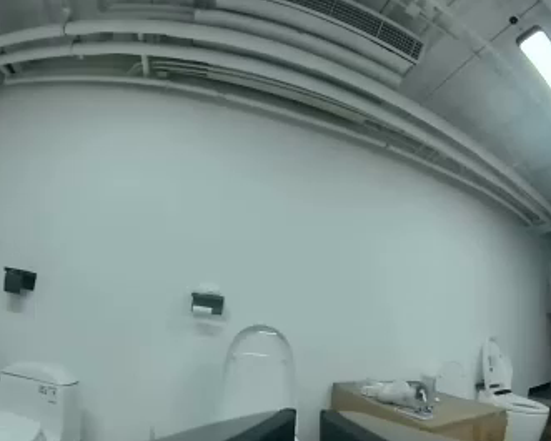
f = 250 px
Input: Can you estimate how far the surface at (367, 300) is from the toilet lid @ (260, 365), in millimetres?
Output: approx. 872mm
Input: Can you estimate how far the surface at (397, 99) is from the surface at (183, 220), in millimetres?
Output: approx. 1659mm
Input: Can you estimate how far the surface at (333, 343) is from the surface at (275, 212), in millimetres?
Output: approx. 911mm
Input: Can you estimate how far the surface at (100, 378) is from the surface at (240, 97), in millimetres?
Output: approx. 1960mm
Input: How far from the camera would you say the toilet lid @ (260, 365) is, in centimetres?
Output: approx. 105.7cm
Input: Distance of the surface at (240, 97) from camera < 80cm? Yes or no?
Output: no
